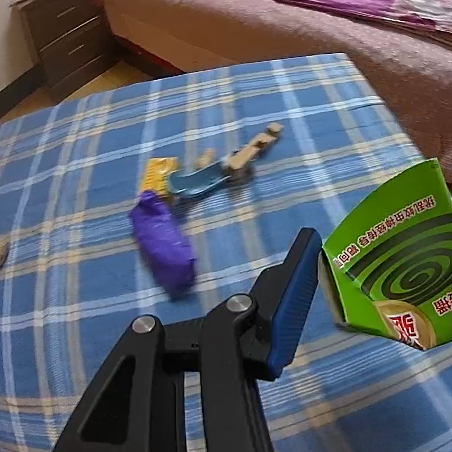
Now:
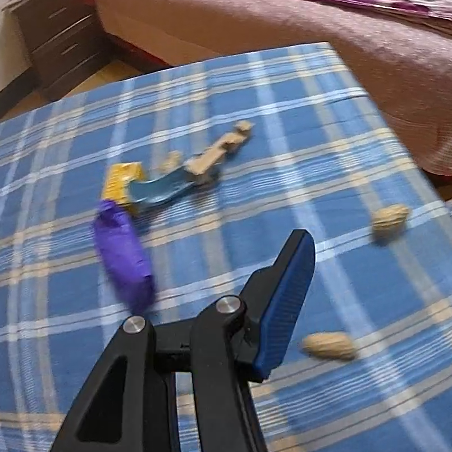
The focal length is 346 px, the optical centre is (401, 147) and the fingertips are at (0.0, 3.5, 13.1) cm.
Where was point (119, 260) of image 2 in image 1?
[163, 245]
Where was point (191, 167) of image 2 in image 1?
[228, 162]
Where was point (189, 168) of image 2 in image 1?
[226, 164]
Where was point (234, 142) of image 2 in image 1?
[267, 142]
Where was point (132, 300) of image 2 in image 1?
[173, 282]
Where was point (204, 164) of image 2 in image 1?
[240, 160]
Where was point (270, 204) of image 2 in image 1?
[302, 197]
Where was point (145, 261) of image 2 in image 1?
[187, 247]
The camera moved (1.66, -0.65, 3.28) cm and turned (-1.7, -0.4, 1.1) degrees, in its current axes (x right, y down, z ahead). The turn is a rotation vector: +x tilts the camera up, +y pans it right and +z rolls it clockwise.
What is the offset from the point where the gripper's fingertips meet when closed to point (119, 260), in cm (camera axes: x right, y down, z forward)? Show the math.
In image 1: (163, 245)
Lens distortion: too large to triangulate
Estimated depth ≈ 14.5 cm
Right of the camera ≈ -16.7 cm
Down from the camera ≈ 6.7 cm
From the fingertips = (right, down, depth) - fingertips = (-16.7, 6.7, 14.5) - (0.0, 3.5, 13.1) = (-16.7, 3.2, 1.4) cm
If I closed now, would that point be between the fingertips? no
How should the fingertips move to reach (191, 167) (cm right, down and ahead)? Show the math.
In image 1: (228, 162)
Lens distortion: too large to triangulate
Estimated depth ≈ 20.5 cm
Right of the camera ≈ -14.4 cm
Down from the camera ≈ 1.3 cm
From the fingertips = (right, down, depth) - fingertips = (-14.4, 1.3, 20.5) - (0.0, 3.5, 13.1) = (-14.4, -2.2, 7.4) cm
If I closed now, would that point be between the fingertips? no
